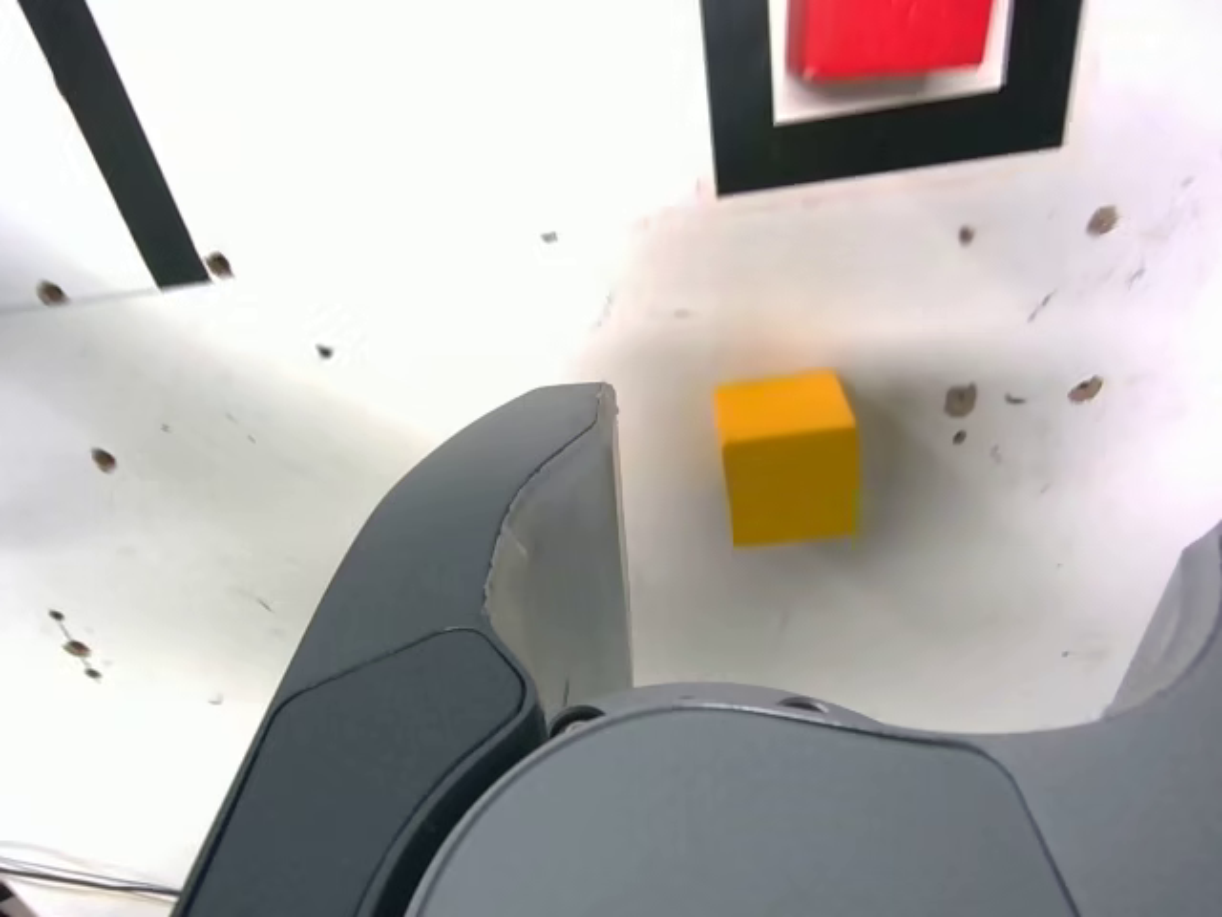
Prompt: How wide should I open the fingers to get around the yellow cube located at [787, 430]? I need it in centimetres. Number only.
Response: 3.8

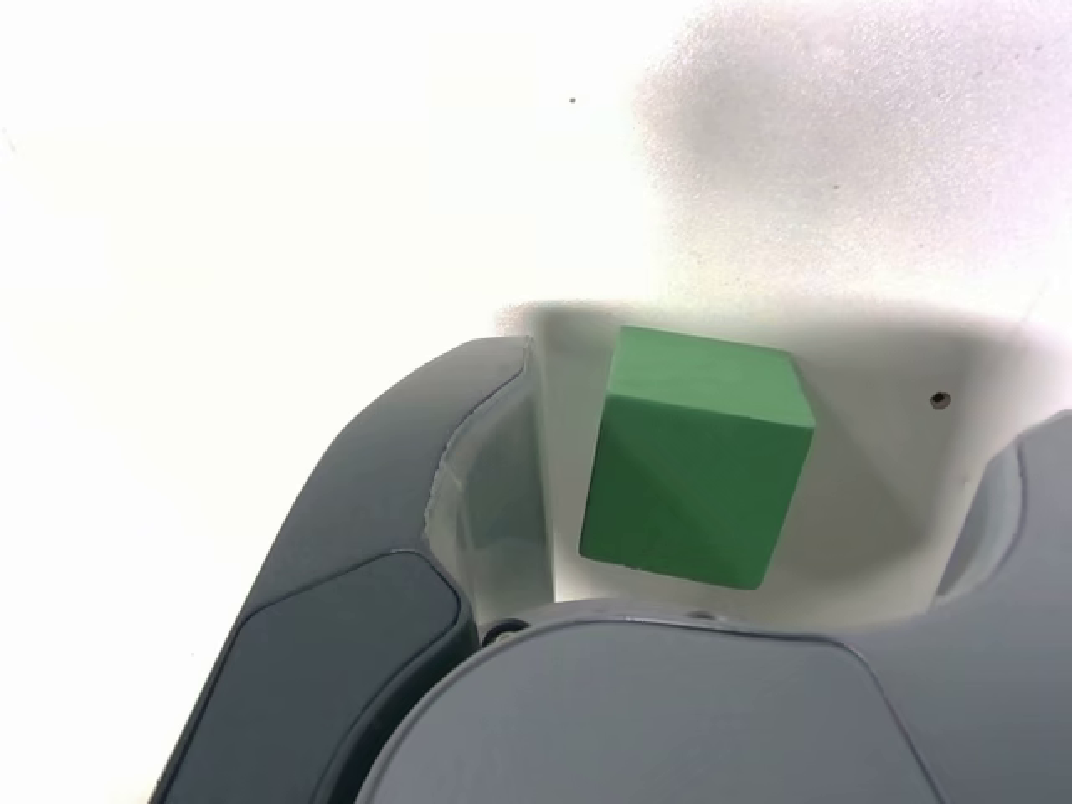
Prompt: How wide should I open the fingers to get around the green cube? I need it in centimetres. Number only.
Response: 3.6

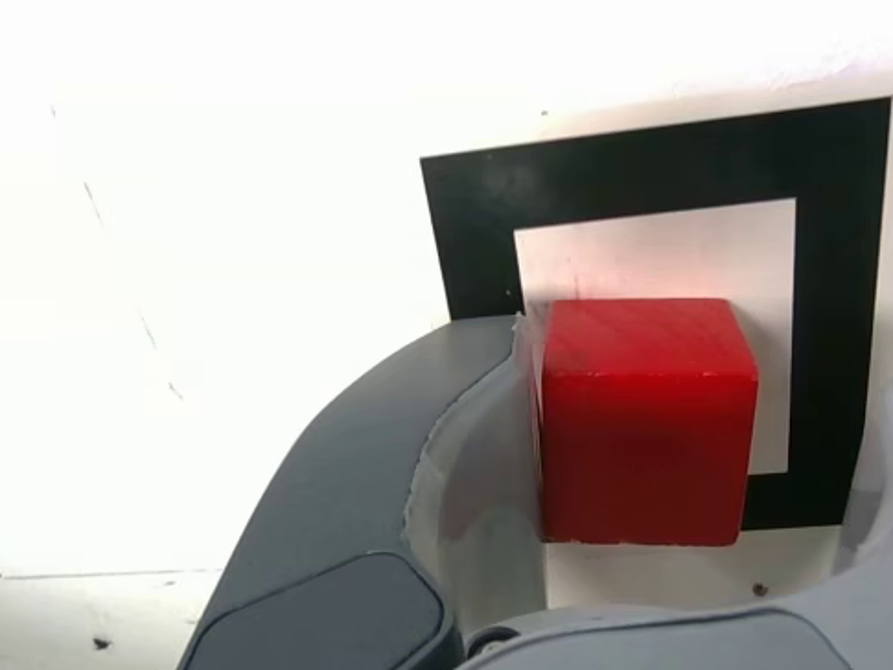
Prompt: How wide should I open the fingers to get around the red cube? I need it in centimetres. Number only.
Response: 3.8

